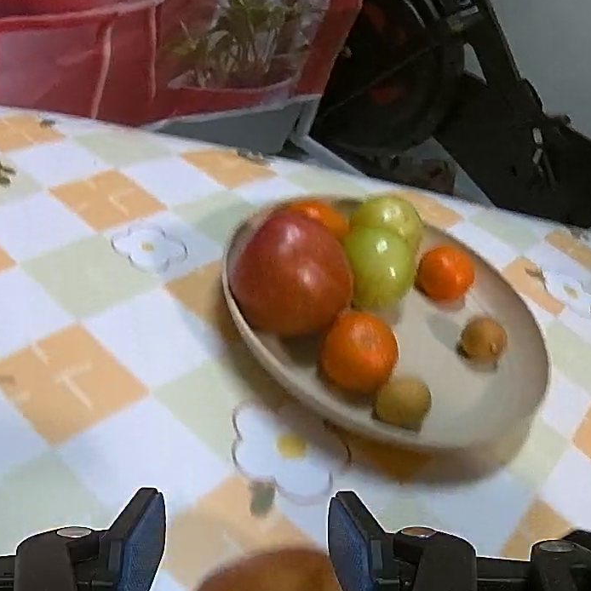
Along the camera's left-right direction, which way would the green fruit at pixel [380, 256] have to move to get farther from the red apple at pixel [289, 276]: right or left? Right
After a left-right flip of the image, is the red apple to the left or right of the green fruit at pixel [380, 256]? Right
